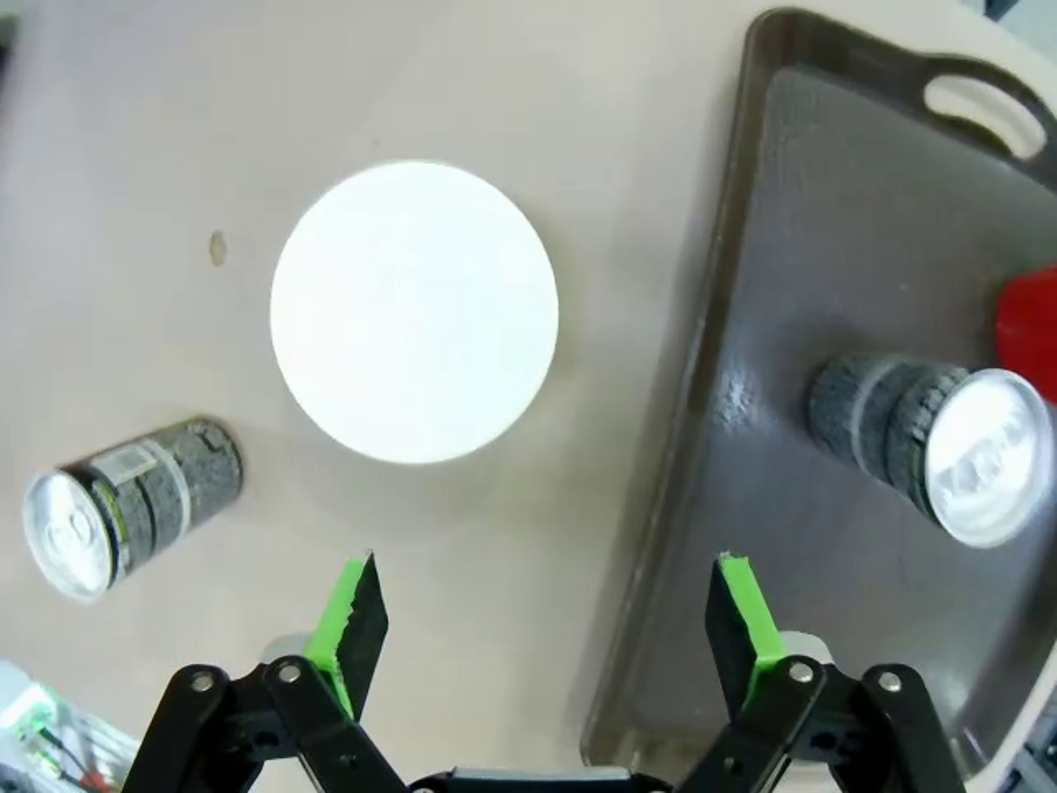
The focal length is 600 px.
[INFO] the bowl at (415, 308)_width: 11.4 cm
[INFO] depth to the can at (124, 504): 19.0 cm
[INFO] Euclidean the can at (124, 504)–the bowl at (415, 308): 13.7 cm
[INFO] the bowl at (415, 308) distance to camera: 21.7 cm
